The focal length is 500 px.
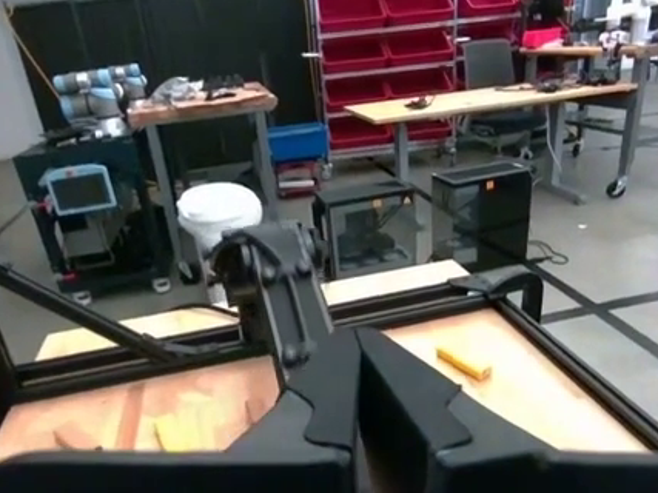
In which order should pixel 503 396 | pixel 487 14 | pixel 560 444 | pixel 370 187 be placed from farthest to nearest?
pixel 487 14, pixel 370 187, pixel 503 396, pixel 560 444

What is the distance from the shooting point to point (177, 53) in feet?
13.368

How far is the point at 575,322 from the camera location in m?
2.193

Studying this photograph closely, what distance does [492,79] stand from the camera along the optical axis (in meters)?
3.747

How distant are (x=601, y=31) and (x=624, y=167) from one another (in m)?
0.922

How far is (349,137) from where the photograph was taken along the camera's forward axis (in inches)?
171.48

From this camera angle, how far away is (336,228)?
2479 mm

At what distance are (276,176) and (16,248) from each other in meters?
1.937

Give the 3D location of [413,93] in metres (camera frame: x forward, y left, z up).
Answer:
(4.307, -0.716, 1.301)

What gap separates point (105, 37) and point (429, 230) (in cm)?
305.6

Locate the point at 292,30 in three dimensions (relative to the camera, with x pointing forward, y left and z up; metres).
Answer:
(4.103, 0.306, 1.767)

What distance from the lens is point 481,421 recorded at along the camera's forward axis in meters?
0.065

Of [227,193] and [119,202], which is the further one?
[119,202]

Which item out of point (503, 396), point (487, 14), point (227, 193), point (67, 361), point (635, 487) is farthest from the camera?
point (487, 14)

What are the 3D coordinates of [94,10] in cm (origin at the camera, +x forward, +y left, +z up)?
(392.1, 187.0, 188.5)

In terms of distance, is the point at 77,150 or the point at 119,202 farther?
the point at 119,202

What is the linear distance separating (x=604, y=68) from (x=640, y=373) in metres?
2.296

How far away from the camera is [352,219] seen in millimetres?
2496

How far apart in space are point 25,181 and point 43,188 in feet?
0.298

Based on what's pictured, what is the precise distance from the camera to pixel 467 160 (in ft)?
13.172

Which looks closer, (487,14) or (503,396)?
(503,396)

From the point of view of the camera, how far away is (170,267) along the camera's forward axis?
2.808 metres

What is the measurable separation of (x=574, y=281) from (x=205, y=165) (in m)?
2.512
